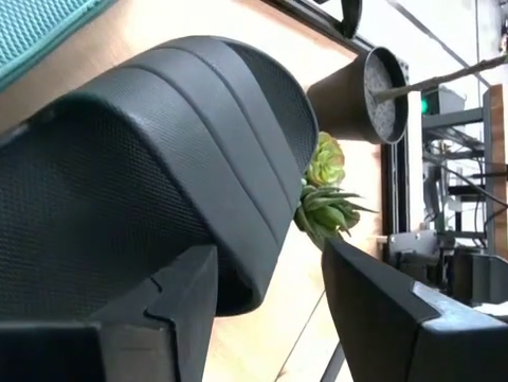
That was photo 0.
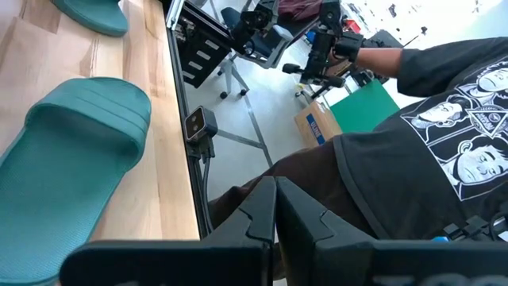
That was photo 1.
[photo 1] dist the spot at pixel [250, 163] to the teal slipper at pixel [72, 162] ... 5.9 feet
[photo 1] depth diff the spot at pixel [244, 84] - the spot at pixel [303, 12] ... 2.3 feet
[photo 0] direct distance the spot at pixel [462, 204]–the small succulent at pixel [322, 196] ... 8.7 feet
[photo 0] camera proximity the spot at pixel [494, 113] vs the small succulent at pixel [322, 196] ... the small succulent at pixel [322, 196]
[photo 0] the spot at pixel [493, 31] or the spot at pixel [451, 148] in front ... the spot at pixel [451, 148]
